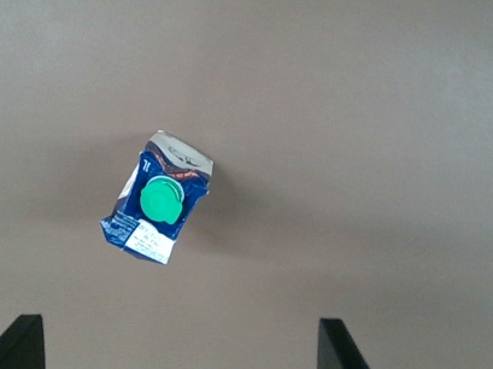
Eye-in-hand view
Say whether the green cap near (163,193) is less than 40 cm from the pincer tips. yes
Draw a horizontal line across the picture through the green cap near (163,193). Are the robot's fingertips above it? no
